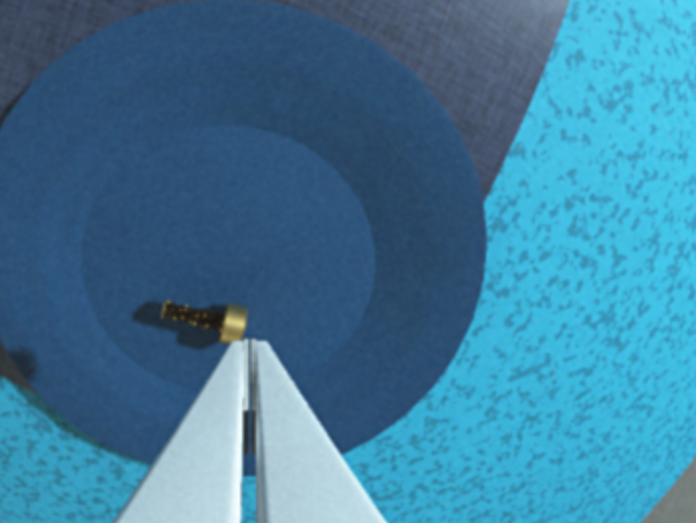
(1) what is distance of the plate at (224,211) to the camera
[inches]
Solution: 8.0 inches
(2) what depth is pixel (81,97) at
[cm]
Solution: 16.3 centimetres
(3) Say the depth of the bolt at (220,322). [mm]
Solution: 210 millimetres
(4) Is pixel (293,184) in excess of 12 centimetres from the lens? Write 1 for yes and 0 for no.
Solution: 1
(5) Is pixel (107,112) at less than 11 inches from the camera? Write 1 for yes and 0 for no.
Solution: 1
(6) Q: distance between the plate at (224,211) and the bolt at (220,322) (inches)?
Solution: 2.0 inches
